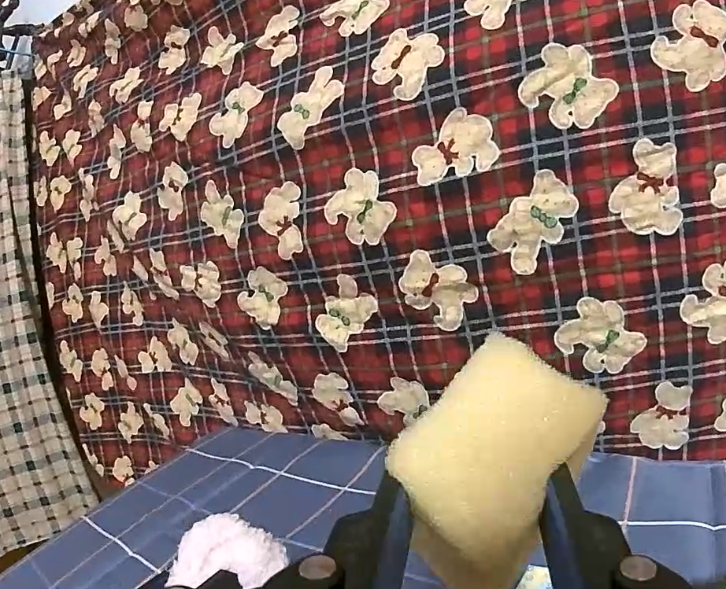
Question: distance from camera to point column 619, row 326?
Answer: approximately 14 inches

Question: closer one? the sponge located at column 495, row 466 / point column 653, row 124
Answer: the sponge located at column 495, row 466

Question: Which has more distance from the camera: point column 280, row 127 or point column 717, row 417?
Answer: point column 280, row 127

Question: Does point column 656, row 364 sit beyond the 20 inches mark from the camera?
Answer: no

Question: Report the depth value at point column 94, row 228.
Answer: approximately 30 inches

